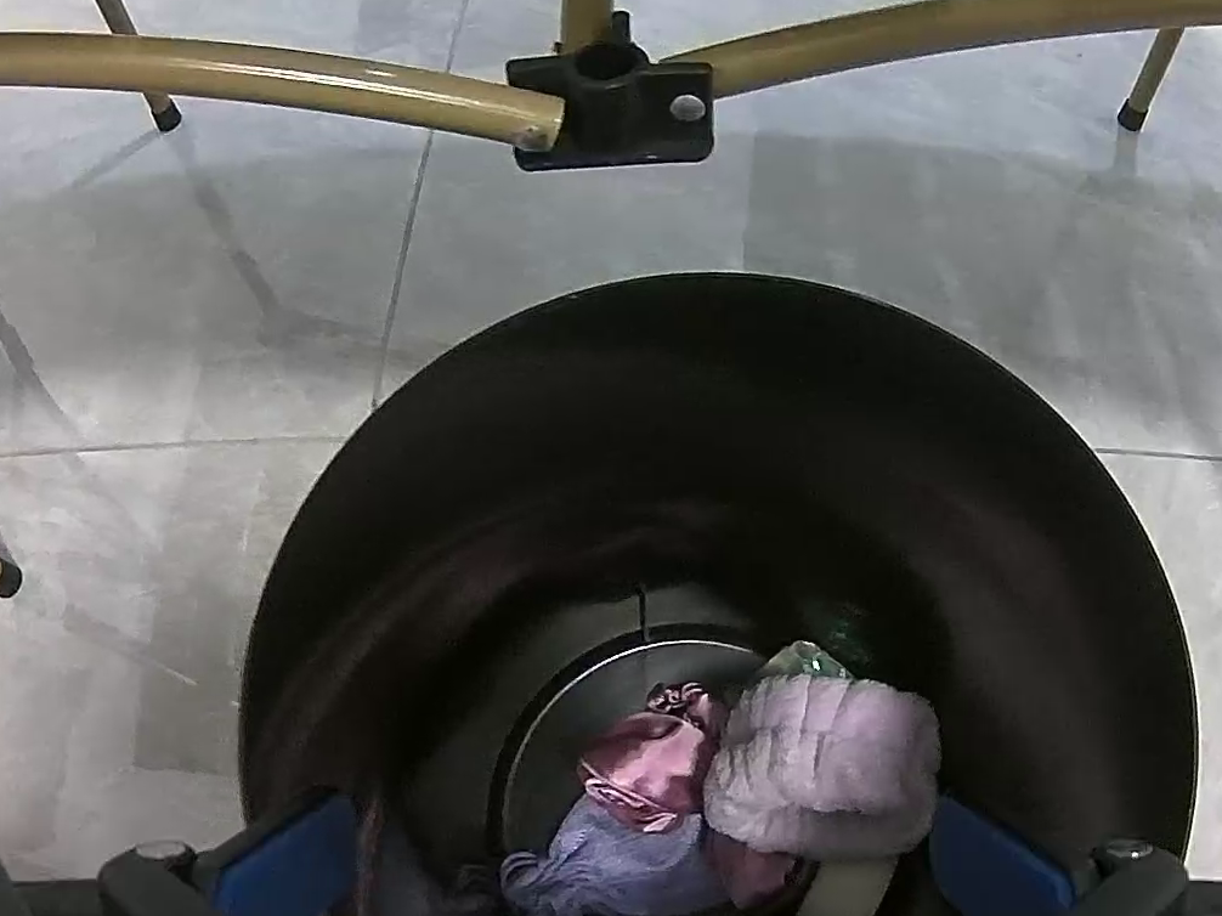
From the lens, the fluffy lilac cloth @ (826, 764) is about 33.2 centimetres away.
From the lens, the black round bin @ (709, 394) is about 25.4 centimetres away.
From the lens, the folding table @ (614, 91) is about 18.5 centimetres away.
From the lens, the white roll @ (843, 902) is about 36.2 centimetres away.
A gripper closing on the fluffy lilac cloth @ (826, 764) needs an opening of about 8.7 centimetres.
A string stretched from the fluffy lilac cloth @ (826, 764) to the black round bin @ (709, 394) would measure 15.4 centimetres.
